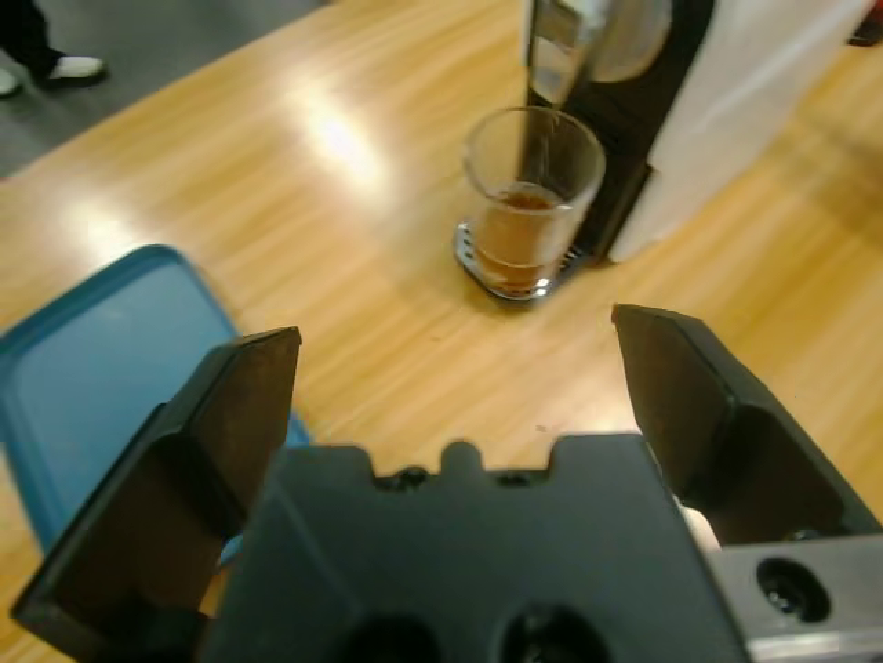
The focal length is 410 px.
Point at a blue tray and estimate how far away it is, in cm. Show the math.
Location: (87, 366)
Edges: (10, 460), (186, 261)
Apparent size = √((186 − 10)² + (460 − 261)²) = 266 px
Physical size ≈ 18.1 cm
Distance from the camera = focal length × physical size ÷ apparent size = 410 × 18.1 ÷ 266 = 27.9 cm
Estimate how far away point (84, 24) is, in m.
1.679
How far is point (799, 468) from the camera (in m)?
0.064
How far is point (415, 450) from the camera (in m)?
0.272
